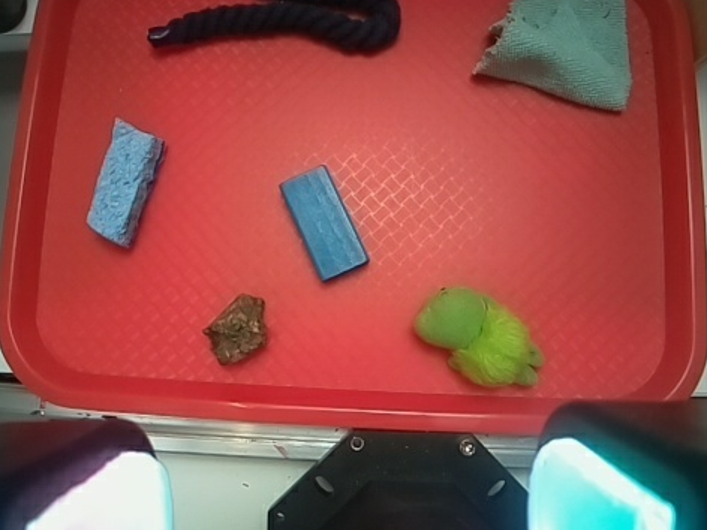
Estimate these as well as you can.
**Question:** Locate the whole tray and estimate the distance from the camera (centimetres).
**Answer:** column 373, row 159, 30.3 cm

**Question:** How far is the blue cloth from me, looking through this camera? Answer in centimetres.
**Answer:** The blue cloth has a depth from the camera of 29.9 cm.

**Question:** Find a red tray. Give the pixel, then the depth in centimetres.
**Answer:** column 373, row 370, 28.9 cm

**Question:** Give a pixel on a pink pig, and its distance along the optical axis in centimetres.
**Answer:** I can't spot any pink pig.

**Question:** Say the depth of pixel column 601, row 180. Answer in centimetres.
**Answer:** In this image, the depth of pixel column 601, row 180 is roughly 30.0 cm.

